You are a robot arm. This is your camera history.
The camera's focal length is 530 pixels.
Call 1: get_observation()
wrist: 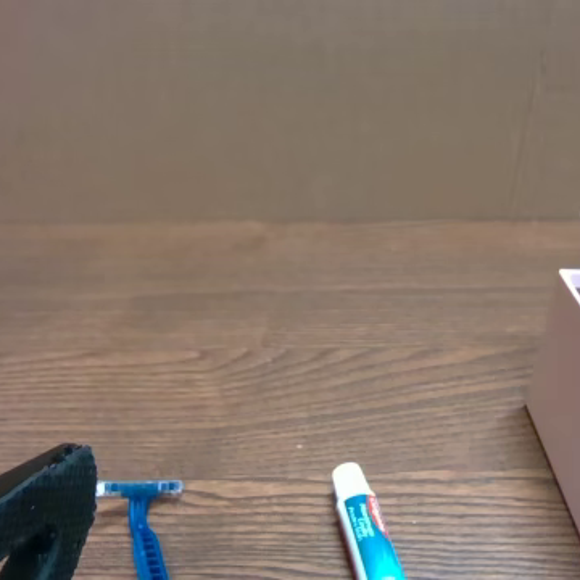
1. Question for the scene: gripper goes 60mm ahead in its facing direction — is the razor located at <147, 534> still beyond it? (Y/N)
Y.
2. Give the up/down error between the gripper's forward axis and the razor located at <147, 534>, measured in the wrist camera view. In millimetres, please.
Approximately 148mm down.
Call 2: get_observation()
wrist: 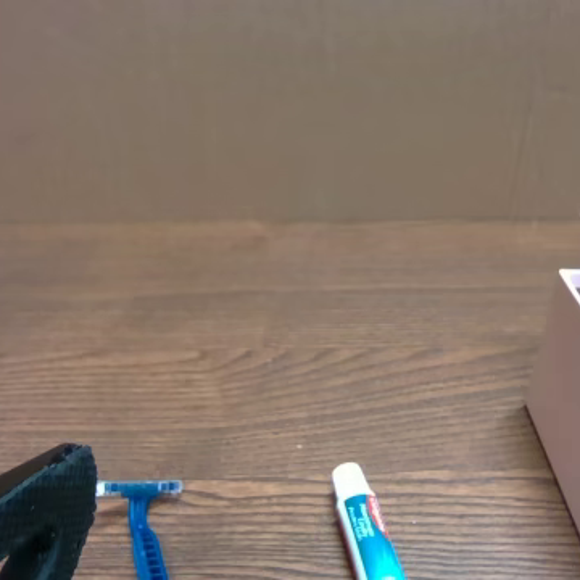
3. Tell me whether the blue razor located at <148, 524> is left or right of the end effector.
Easy: left.
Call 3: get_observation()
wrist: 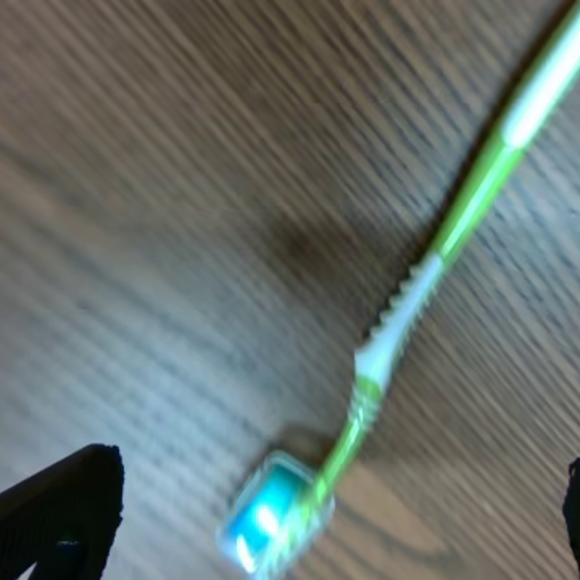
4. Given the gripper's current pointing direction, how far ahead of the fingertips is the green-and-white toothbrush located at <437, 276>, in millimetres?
53mm along the approach axis.
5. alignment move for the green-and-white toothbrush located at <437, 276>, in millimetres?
26mm right and 16mm up.
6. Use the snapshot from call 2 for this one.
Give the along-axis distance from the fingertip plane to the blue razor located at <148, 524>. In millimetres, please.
That'd be 117mm.
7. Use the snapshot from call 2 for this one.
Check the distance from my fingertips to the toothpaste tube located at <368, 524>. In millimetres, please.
Approximately 168mm.
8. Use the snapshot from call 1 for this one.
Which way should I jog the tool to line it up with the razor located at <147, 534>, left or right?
Left, judging by the image.
